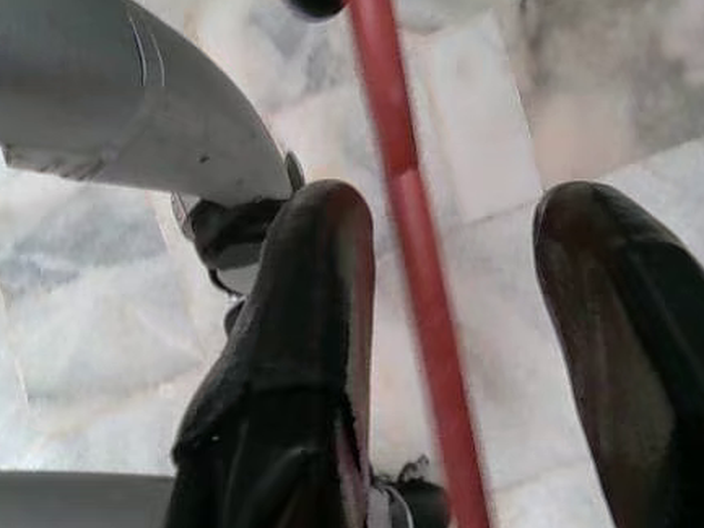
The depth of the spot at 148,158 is 13.7 inches.
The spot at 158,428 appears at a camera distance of 31.7 inches.
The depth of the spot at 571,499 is 26.4 inches.
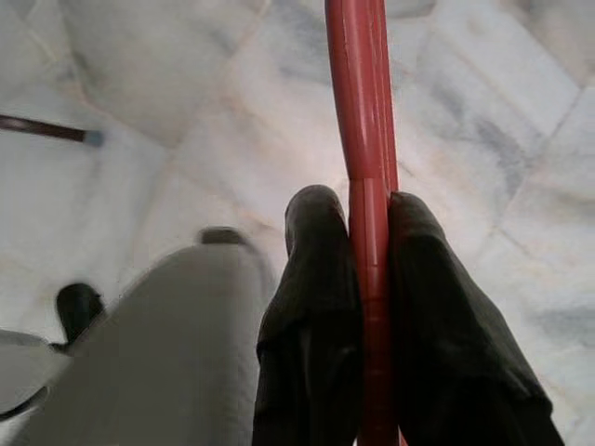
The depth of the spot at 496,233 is 25.3 inches.
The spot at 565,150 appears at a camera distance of 25.5 inches.
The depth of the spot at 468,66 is 24.5 inches.
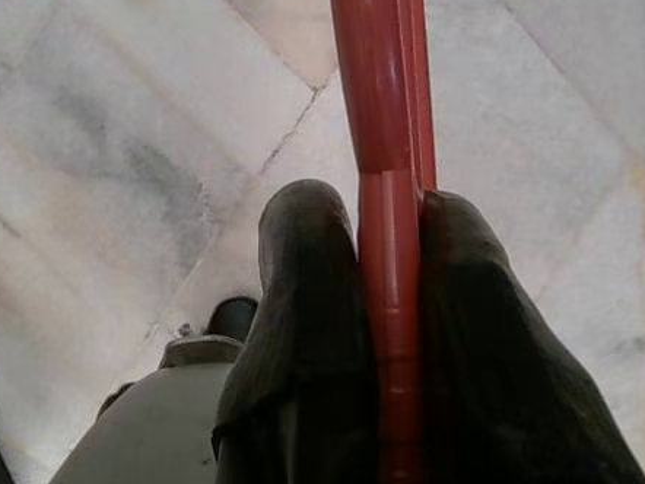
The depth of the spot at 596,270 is 25.3 inches.
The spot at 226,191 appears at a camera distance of 23.4 inches.
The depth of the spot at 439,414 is 2.6 inches.
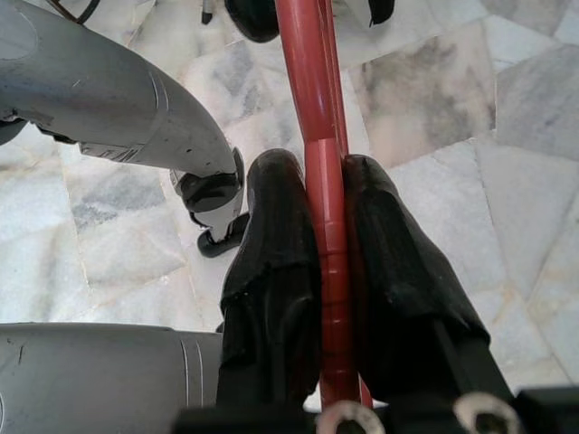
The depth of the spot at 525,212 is 28.7 inches.
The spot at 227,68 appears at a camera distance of 37.8 inches.
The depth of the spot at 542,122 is 30.7 inches.
